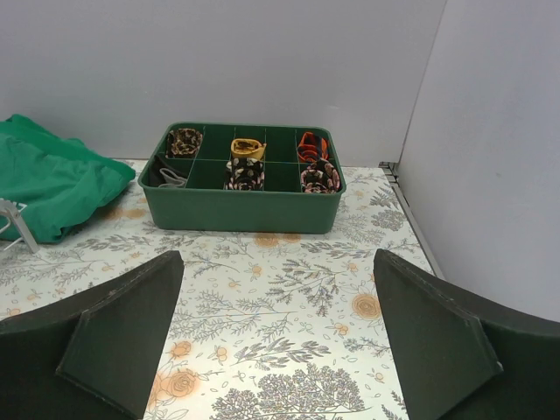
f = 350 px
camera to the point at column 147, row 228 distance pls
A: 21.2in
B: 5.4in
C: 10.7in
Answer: A: 21.2in
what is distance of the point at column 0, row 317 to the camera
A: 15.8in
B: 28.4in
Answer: A: 15.8in
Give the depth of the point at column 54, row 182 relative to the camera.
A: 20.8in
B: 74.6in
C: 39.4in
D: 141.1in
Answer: A: 20.8in
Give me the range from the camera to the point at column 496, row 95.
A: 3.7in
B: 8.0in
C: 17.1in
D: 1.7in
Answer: C: 17.1in
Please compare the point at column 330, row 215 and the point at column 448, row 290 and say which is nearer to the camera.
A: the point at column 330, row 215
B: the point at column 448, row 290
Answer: B: the point at column 448, row 290
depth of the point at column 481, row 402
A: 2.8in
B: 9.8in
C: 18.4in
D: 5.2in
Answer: A: 2.8in
